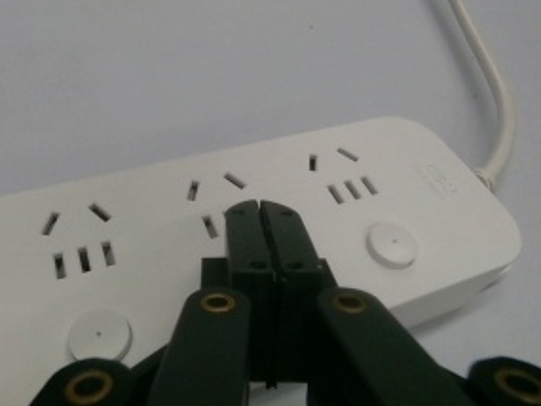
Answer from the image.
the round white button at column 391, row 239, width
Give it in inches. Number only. 0.6
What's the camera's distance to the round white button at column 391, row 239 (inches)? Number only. 4.7
